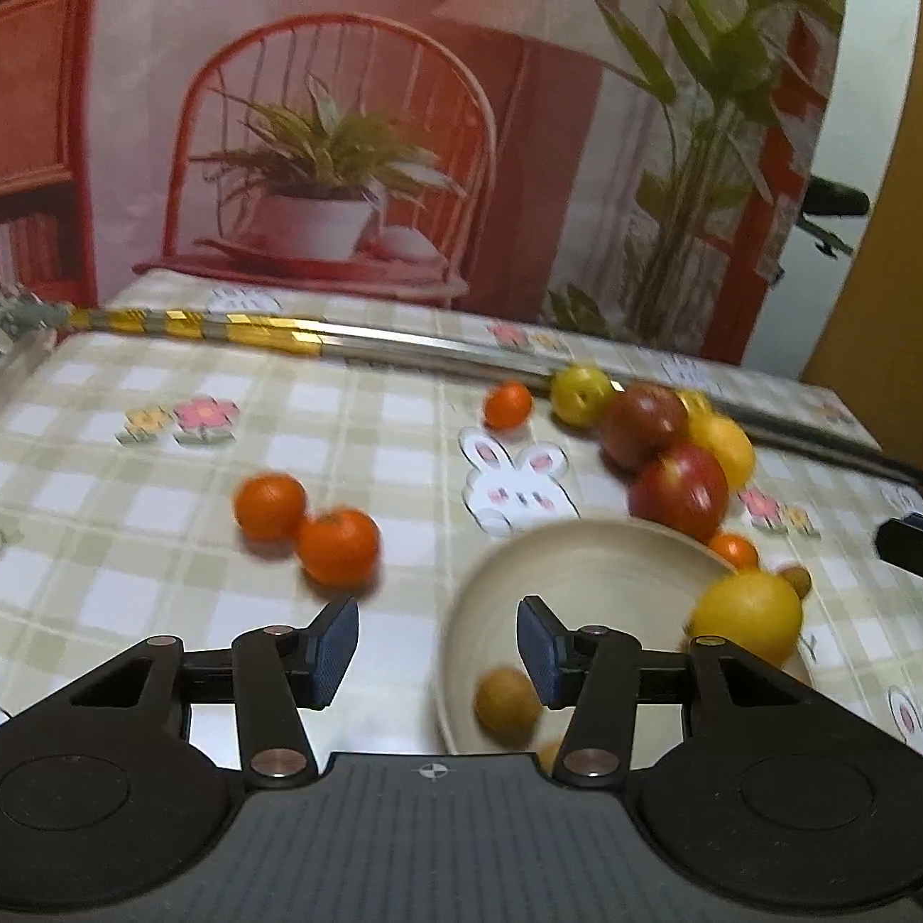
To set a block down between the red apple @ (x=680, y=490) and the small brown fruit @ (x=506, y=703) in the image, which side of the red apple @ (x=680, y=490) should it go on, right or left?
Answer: Left.
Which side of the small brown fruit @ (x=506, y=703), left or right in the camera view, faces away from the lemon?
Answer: Left.
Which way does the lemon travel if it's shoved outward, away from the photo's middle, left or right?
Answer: Right.
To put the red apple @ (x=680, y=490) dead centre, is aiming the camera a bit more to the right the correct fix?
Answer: Yes.
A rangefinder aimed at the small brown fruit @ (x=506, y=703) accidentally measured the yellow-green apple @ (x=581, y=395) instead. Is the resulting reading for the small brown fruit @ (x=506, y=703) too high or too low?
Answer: Too high.
